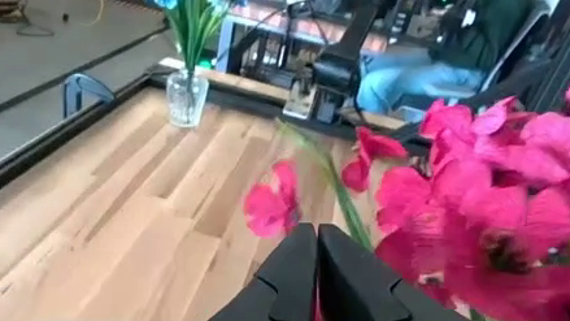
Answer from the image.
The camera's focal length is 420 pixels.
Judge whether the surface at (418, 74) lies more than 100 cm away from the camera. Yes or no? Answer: Yes.
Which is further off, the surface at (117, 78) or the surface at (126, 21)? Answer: surface at (126, 21)
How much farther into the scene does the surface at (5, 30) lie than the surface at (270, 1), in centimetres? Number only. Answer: 134
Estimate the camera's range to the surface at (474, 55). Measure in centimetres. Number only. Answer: 210
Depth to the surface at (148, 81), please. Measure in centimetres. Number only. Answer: 85
